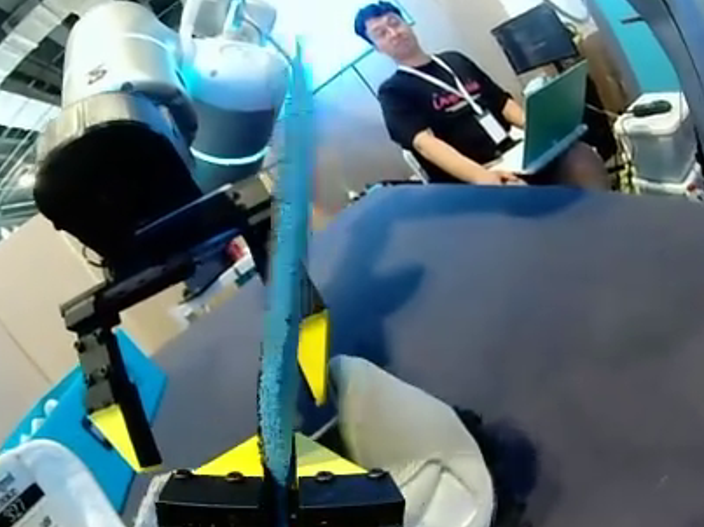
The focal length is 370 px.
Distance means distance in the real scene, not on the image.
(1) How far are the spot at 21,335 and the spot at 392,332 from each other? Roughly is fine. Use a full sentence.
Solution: The distance of the spot at 21,335 from the spot at 392,332 is about 2.6 m.
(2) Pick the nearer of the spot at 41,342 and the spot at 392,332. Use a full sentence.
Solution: Of the two, the spot at 41,342 and the spot at 392,332, the one nearest the camera is the spot at 392,332.
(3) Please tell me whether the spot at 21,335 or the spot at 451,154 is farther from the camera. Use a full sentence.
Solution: Looking at the spot at 21,335 and the spot at 451,154, the one further back is the spot at 21,335.
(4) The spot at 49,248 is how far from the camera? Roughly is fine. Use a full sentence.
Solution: In camera coordinates, the spot at 49,248 has a depth of 2.0 m.
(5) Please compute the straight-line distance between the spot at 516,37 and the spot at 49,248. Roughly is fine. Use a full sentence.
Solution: A string stretched from the spot at 516,37 to the spot at 49,248 would measure 3.5 m.
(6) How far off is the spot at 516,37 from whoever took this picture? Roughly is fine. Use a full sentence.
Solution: The spot at 516,37 lies at roughly 1.9 m from the camera.
